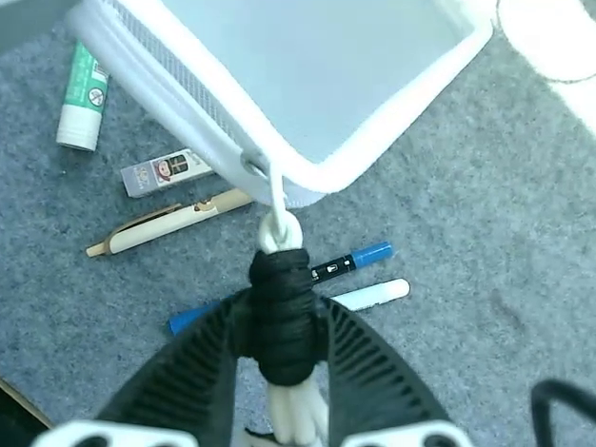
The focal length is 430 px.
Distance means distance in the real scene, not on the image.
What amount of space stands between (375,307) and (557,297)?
12.3 centimetres

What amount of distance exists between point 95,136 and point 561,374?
1.071 feet

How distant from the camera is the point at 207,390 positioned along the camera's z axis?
0.089 meters

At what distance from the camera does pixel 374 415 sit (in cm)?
8.3

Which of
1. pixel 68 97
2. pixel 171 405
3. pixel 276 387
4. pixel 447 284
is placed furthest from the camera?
pixel 447 284

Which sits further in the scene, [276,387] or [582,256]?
[582,256]

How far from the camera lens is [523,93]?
284 millimetres

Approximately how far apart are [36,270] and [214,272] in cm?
10.1

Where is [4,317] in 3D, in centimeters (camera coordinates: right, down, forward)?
(-16.9, 5.4, 25.0)

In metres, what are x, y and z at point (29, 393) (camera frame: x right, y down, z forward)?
(-0.154, 0.098, 0.251)

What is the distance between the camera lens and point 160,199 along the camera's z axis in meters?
0.260

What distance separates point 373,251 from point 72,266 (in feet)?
0.584

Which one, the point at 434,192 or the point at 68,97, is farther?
the point at 434,192

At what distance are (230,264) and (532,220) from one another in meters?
0.199

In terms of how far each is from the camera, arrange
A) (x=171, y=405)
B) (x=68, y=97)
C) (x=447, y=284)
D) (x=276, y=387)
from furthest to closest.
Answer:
(x=447, y=284) > (x=68, y=97) > (x=276, y=387) > (x=171, y=405)

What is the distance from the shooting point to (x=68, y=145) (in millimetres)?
244

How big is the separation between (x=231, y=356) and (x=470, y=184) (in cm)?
22.5

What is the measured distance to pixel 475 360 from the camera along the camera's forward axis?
0.901 ft

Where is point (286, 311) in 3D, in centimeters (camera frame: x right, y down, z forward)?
(-0.3, 2.3, 11.2)

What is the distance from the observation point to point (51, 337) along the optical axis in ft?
0.830

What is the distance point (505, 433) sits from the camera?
27.5 cm

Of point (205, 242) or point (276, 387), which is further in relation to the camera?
point (205, 242)

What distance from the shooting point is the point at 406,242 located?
10.72 inches
